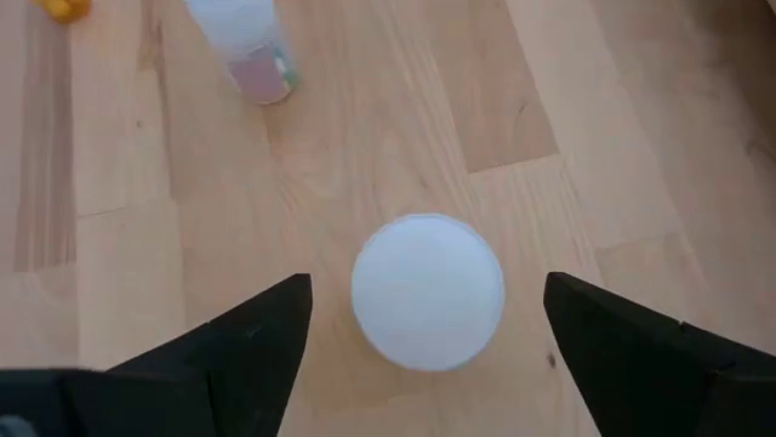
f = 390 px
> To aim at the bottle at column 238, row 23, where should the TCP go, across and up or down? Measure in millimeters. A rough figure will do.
You'd go 67 millimeters to the left and 73 millimeters up.
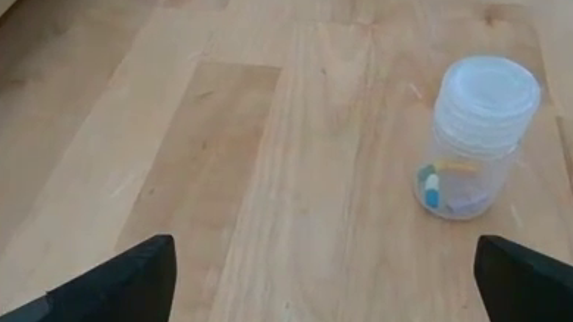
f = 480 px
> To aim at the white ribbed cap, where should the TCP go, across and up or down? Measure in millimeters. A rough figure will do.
You'd go 59 millimeters to the right and 28 millimeters up.
